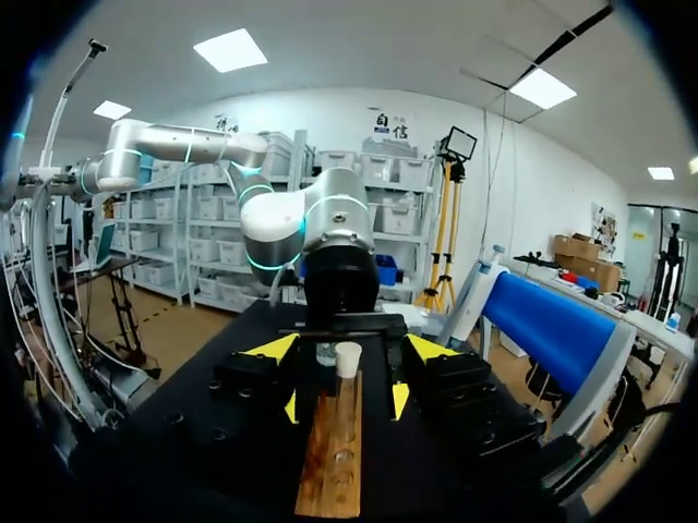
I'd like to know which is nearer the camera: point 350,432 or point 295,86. Point 350,432
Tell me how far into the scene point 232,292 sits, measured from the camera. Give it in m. Around 1.98 metres
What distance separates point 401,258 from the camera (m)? Around 2.40 metres
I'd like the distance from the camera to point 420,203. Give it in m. Around 2.15 metres
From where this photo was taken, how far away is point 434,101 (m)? Around 2.12 metres
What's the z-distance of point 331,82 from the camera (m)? Around 2.06 metres
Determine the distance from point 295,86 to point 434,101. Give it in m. Around 1.65 metres
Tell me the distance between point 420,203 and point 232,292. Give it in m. Around 2.02 metres
